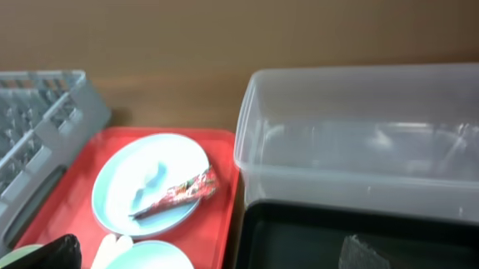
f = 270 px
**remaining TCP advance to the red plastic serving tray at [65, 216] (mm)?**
263 millimeters or so.

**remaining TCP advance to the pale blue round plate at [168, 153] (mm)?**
337 millimeters or so.

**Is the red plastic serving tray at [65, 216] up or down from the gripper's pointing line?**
In the gripper's own frame, pointing straight at the red plastic serving tray at [65, 216] requires the gripper to move down.

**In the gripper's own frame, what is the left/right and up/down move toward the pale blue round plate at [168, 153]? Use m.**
In the gripper frame, pointing the fingers straight at the pale blue round plate at [168, 153] calls for a shift of 0.071 meters left and 0.124 meters down.

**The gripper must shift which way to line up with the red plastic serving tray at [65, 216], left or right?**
It's left for the red plastic serving tray at [65, 216].

